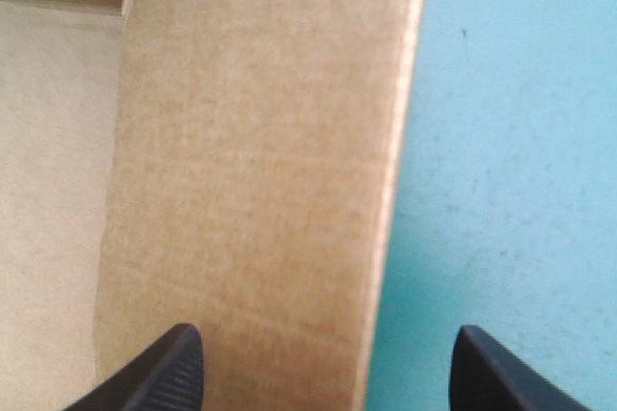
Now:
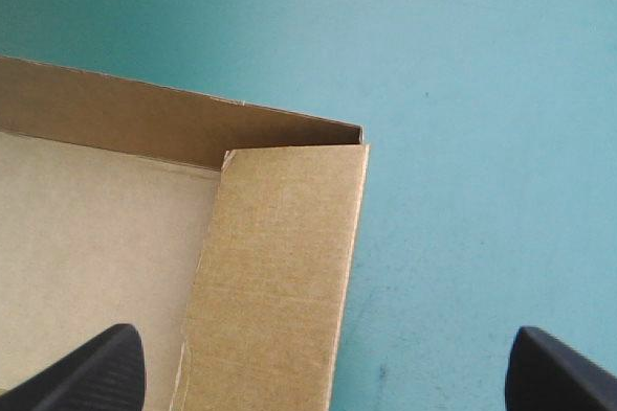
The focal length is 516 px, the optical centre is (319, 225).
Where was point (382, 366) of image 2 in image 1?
hidden
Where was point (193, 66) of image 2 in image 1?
out of view
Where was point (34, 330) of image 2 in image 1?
out of view
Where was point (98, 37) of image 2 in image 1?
out of view
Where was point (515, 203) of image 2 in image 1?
out of view
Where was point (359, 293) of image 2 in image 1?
[449, 259]
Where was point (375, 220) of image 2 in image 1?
[493, 124]
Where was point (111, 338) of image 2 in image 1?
on the gripper
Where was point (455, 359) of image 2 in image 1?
[615, 390]
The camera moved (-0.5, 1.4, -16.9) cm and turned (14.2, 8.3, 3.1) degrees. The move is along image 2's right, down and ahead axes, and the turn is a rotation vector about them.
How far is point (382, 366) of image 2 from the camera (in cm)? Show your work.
Match in image 1: hidden, so can't triangulate
Depth by eye ≈ 36.2 cm
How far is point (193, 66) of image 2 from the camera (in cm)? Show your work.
Match in image 1: out of view, so can't triangulate
Depth by eye ≈ 40.2 cm
